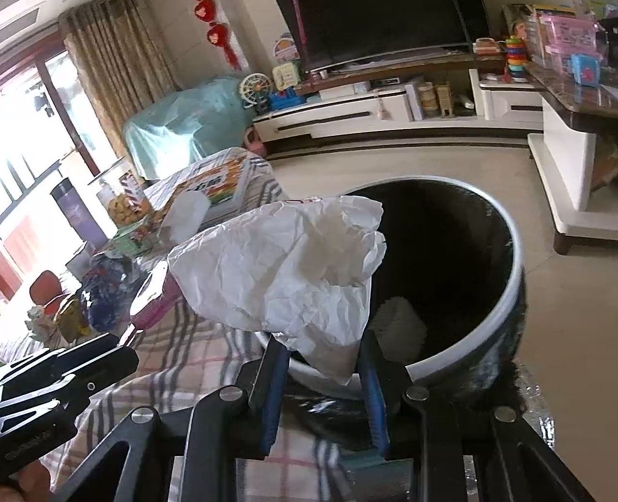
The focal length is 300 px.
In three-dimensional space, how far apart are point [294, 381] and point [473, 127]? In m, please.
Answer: The segment joining point [294, 381] and point [473, 127] has a length of 1.579 meters.
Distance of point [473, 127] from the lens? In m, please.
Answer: From the look of it, point [473, 127] is 1.279 meters from the camera.
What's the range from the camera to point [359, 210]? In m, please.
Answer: Point [359, 210] is at a depth of 0.104 meters.
